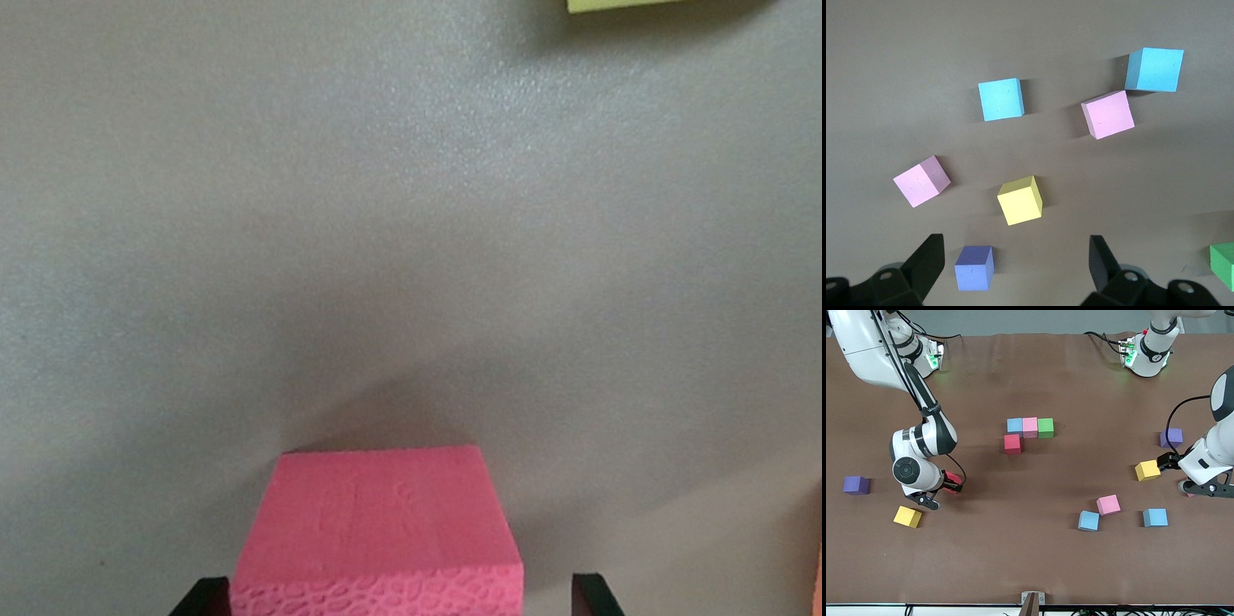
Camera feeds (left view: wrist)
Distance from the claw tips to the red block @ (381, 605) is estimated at 4.4 centimeters.
